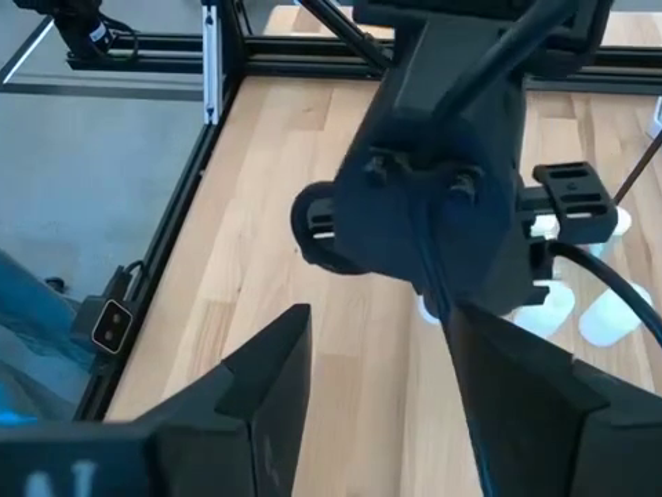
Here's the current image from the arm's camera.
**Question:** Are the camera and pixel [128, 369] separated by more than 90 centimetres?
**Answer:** No.

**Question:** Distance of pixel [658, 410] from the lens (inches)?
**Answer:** 2.3 inches.

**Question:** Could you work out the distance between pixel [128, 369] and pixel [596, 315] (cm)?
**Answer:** 43.3 centimetres.

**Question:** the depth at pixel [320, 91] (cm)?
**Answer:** 65.1 centimetres.

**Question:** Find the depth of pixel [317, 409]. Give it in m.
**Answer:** 0.411 metres.

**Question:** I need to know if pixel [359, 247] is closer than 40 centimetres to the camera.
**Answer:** Yes.

